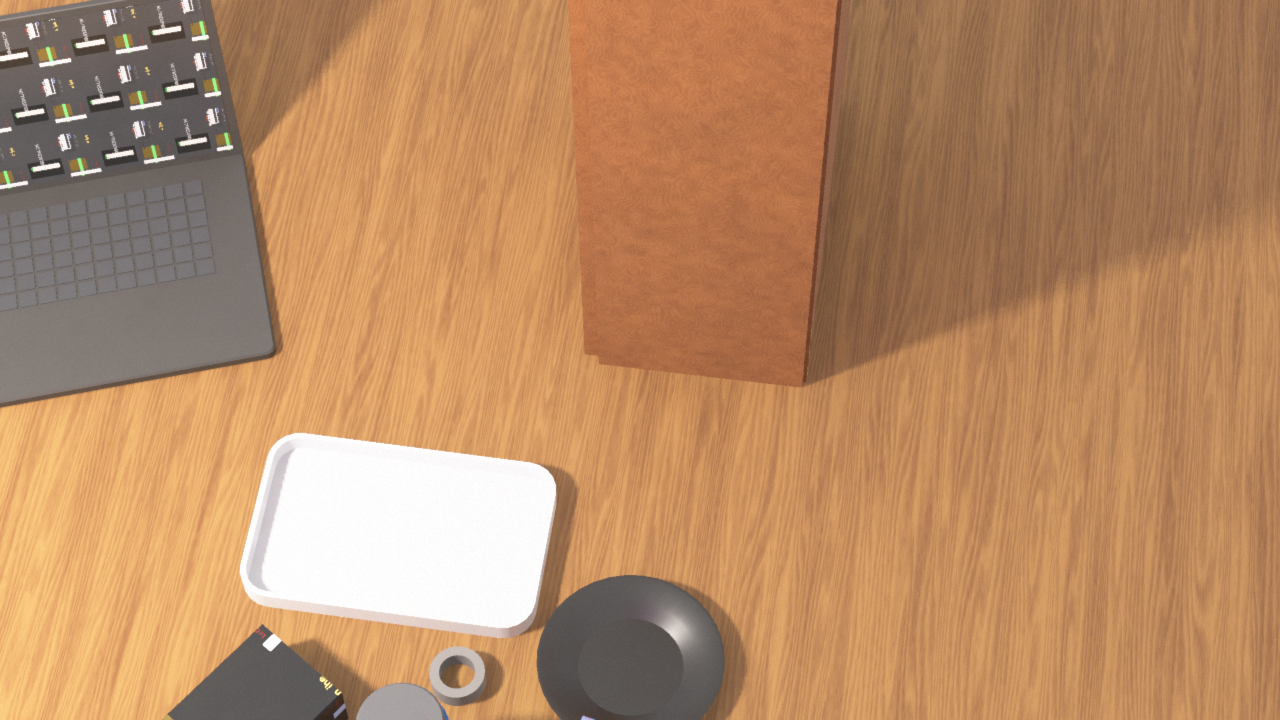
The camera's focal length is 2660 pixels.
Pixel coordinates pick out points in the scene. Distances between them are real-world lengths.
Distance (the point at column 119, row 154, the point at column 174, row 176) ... 6 cm
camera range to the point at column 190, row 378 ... 251 cm
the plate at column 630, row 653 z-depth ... 236 cm
